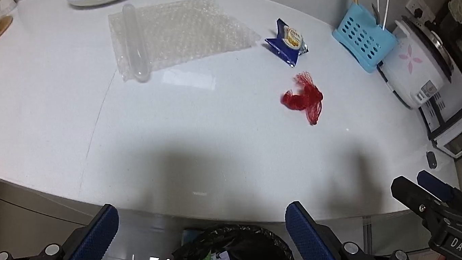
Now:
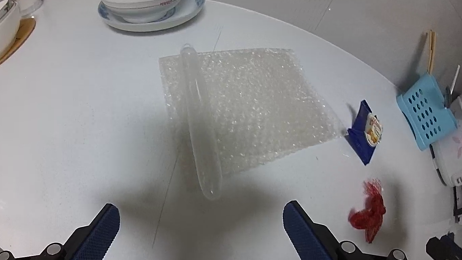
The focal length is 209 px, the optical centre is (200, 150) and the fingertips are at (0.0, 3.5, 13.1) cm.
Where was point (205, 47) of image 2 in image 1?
[142, 5]
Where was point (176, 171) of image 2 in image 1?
[117, 73]
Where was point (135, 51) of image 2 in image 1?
[91, 17]
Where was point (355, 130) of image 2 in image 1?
[273, 39]
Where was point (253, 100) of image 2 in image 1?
[179, 28]
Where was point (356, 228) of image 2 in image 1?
[293, 109]
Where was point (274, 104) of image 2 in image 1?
[196, 29]
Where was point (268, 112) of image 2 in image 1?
[191, 34]
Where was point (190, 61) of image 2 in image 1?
[130, 12]
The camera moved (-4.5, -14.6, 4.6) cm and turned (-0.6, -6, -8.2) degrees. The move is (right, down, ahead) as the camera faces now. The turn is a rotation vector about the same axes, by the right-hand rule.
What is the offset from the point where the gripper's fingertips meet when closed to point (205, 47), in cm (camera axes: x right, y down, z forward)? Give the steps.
Match in image 1: (142, 5)
Lens distortion: too large to triangulate
Depth by eye ≈ 29.9 cm
Right of the camera ≈ 0.7 cm
Down from the camera ≈ -16.0 cm
Offset = (right, down, depth) - fingertips = (0.7, -16.0, 29.9) - (0.0, 3.5, 13.1) = (0.7, -19.5, 16.8) cm
Would the fingertips close on that exact spot? no
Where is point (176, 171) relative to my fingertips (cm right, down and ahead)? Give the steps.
Match in image 1: (117, 73)
Lens distortion: too large to triangulate
Depth by eye ≈ 21.9 cm
Right of the camera = (x - centre x) × depth / focal length = (176 - 200) × 21.9 / 209 = -2.5 cm
Down from the camera = (y - centre y) × depth / focal length = (171 - 150) × 21.9 / 209 = 2.2 cm
Offset = (right, down, depth) - fingertips = (-2.5, 2.2, 21.9) - (0.0, 3.5, 13.1) = (-2.5, -1.3, 8.8) cm
Would the fingertips close on that exact spot? no
